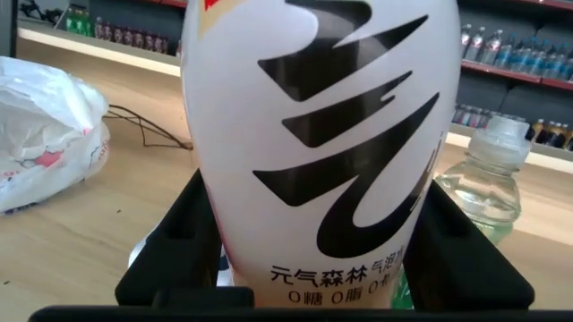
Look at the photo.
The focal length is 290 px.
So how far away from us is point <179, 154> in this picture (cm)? 55.7
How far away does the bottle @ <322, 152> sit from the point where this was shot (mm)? 60
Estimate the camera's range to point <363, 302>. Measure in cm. 8.3
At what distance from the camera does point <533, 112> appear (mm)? 1496
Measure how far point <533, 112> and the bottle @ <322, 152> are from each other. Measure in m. 1.945
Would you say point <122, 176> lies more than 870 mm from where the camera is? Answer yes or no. no
